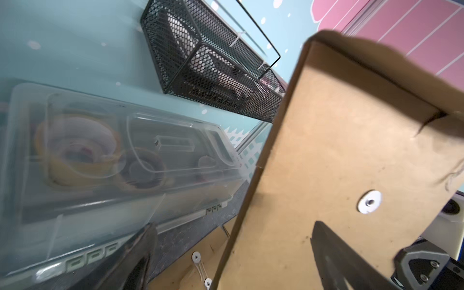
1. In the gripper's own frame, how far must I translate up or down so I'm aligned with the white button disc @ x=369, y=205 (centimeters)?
3.2 down
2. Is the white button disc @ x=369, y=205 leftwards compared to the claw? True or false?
false
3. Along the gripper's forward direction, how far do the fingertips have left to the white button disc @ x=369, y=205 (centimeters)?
4.9
